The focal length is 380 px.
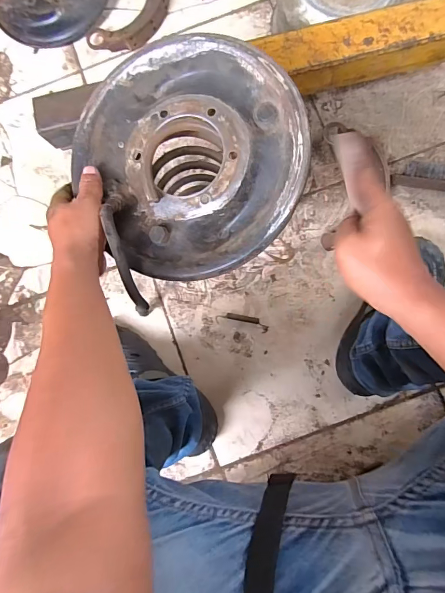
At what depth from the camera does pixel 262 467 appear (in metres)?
0.691

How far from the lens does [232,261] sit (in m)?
0.400

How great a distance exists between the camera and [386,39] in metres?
0.524

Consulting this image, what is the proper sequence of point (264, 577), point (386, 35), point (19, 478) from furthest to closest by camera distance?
point (386, 35) → point (264, 577) → point (19, 478)

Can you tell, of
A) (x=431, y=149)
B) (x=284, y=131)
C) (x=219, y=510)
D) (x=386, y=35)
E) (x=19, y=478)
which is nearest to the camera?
(x=19, y=478)

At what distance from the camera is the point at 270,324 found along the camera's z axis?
697 millimetres

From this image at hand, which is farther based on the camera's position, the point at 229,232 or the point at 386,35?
the point at 386,35

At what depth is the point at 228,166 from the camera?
403mm

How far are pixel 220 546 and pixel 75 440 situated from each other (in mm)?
140

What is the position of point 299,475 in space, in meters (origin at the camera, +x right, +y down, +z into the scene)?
(0.134, 0.306, 0.680)

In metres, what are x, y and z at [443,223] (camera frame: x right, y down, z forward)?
(0.405, -0.134, 0.676)

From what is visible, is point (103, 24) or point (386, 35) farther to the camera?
point (103, 24)

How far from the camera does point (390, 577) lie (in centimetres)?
30.1

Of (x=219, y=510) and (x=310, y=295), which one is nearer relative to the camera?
(x=219, y=510)

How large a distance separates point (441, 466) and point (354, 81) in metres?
0.564

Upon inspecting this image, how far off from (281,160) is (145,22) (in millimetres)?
527

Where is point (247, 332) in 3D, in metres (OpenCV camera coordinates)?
(0.047, 0.063, 0.699)

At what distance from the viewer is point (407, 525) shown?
315mm

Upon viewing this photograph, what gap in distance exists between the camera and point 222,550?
12.01 inches

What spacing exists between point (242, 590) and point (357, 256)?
0.262 meters

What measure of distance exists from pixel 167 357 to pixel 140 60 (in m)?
0.479

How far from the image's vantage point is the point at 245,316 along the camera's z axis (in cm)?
70.0

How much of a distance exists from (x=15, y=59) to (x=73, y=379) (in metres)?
0.778
